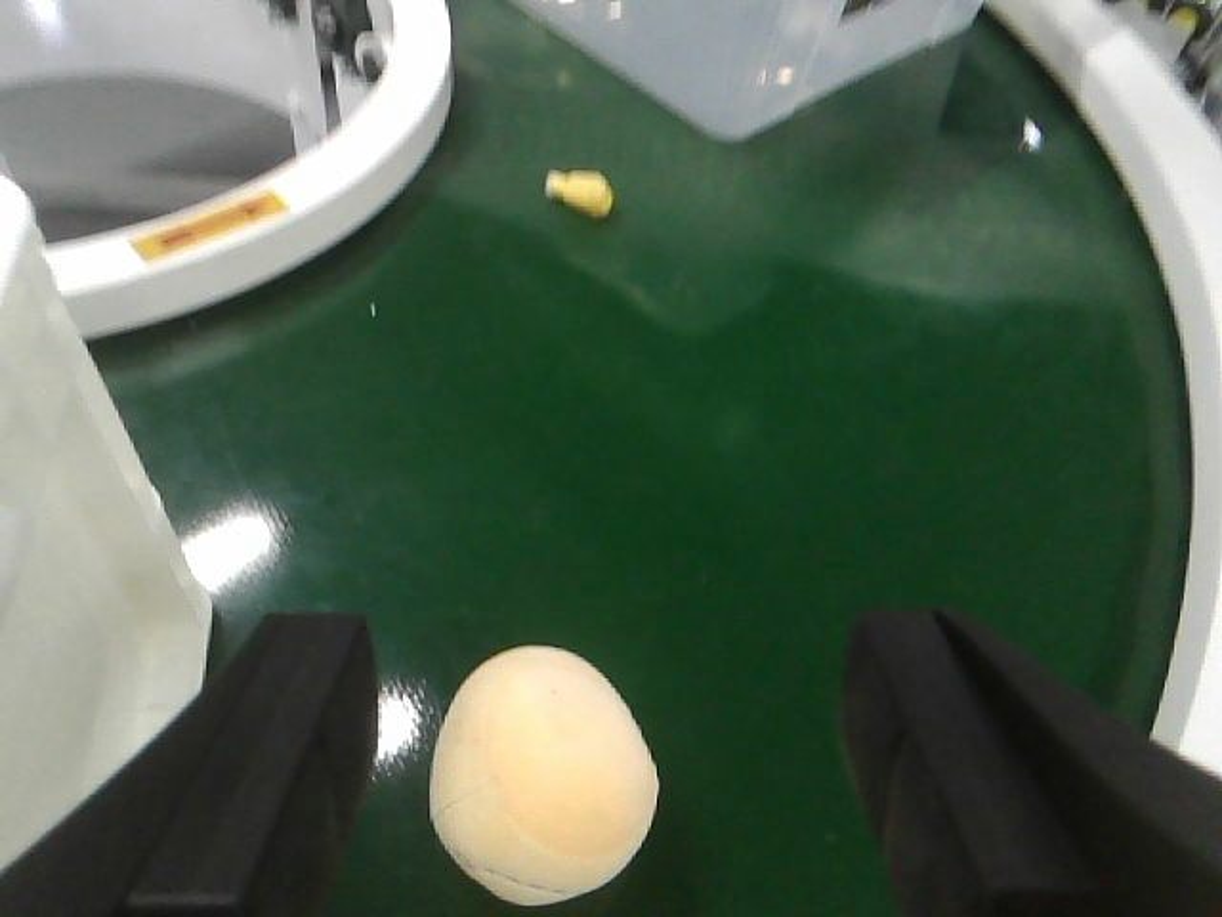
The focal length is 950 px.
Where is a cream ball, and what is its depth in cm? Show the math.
Pixel: (545, 774)
Edge pixels: (457, 696), (624, 864)
Size in pixels = √((624 − 457)² + (864 − 696)²) = 237 px
True size ≈ 7.7 cm
Depth = focal length × true size ÷ size in pixels = 950 × 7.7 ÷ 237 = 30.9 cm
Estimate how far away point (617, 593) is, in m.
0.437
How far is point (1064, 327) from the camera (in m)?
0.614
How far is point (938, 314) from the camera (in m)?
0.608
